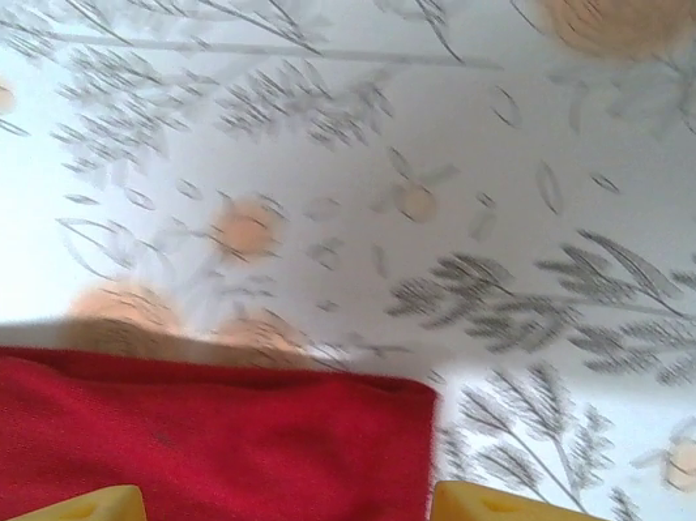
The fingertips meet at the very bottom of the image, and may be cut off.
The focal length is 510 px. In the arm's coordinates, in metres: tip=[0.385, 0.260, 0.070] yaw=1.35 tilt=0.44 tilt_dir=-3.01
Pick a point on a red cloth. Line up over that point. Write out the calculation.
Red cloth: pixel (282, 482)
Going straight down, the gripper lands at: (313, 441)
Error right in the image ≈ -0.008 m
Error up in the image ≈ -0.011 m
Image right, in the arm's axes = (cos(yaw), sin(yaw)) = (cos(1.35), sin(1.35)) = (0.219, 0.976)
Image up, in the arm's axes = (-sin(yaw), cos(yaw)) = (-0.976, 0.219)
Move = error right * image right + error up * image up = -0.008 * (0.219, 0.976) + (-0.011) * (-0.976, 0.219) = (0.009, -0.010) m
Goal = tip + move = (0.385, 0.260) + (0.009, -0.010) = (0.394, 0.250) m
Length of the move = sqrt(0.009^2 + (-0.010)^2) = 0.013 m
Lined up before moving (within 0.02 m)? 0.013 < 0.02, so yes
